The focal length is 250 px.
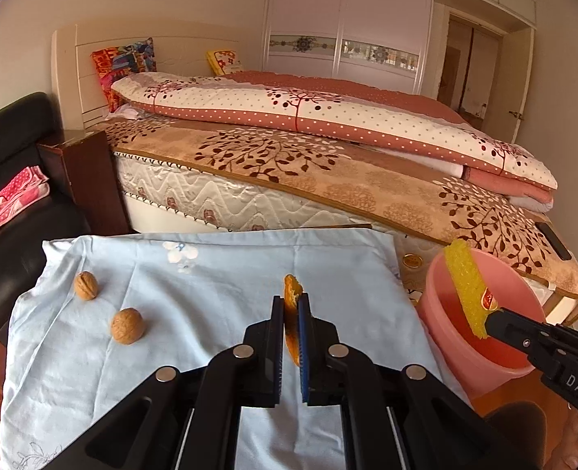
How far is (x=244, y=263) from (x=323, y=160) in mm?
368

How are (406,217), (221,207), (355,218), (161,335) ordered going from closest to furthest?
(161,335), (406,217), (355,218), (221,207)

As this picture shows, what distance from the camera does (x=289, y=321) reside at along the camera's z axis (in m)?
0.113

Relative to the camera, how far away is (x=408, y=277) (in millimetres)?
510

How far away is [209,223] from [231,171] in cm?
19.9

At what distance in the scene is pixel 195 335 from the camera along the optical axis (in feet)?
0.725

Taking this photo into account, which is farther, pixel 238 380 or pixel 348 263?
pixel 348 263

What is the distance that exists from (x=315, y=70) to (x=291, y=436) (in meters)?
2.920

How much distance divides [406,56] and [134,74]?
7.809ft

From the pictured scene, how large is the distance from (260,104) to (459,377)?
807mm

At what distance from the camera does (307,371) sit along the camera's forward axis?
7.2 cm

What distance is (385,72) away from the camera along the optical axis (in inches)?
79.88

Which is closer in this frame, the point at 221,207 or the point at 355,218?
the point at 355,218

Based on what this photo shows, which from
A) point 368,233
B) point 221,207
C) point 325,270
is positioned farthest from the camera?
point 221,207

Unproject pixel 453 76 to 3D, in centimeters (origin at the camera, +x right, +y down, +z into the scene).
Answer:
(220.1, -212.9, 231.4)

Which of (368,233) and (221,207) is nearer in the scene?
(368,233)

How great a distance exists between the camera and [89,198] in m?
0.645

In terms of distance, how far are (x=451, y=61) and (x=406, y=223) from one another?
345.3cm

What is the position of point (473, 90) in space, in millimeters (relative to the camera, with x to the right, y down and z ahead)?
(2495, -1964, 2287)

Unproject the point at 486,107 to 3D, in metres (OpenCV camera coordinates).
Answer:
(2.712, -1.765, 2.299)

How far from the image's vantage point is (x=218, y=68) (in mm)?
1584

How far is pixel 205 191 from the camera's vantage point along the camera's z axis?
2.085 feet

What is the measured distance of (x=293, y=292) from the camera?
118mm
